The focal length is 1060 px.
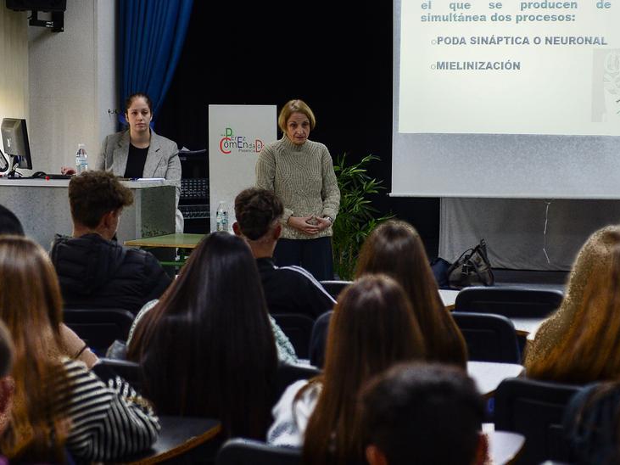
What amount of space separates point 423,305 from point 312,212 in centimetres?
302

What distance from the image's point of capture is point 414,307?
2495mm

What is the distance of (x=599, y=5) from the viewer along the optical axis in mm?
6804

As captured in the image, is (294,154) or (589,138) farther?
(589,138)

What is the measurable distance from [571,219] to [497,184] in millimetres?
1130

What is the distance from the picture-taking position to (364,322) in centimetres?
173

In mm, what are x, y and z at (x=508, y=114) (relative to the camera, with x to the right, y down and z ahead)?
(1340, -794, 7063)

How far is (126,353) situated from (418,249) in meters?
0.76

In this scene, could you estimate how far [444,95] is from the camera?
23.3 ft

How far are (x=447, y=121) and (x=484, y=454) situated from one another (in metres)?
5.64

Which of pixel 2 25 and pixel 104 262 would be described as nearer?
pixel 104 262

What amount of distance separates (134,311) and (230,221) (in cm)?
353

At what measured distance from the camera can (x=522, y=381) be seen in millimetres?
2271

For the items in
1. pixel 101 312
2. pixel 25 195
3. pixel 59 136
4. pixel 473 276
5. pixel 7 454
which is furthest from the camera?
pixel 59 136

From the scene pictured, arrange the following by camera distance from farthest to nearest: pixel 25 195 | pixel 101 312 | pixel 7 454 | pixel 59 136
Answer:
1. pixel 59 136
2. pixel 25 195
3. pixel 101 312
4. pixel 7 454

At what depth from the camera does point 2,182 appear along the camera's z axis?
17.0ft

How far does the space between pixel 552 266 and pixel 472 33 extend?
2.07 meters

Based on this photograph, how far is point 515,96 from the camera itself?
7029 millimetres

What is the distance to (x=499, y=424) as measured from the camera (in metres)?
2.36

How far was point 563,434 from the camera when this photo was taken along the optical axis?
1.83 m

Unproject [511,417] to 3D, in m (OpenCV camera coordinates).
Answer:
(0.45, 0.41, 2.33)

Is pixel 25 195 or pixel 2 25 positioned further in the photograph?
pixel 2 25

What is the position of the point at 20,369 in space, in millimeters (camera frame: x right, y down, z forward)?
(-505, 240, 1884)
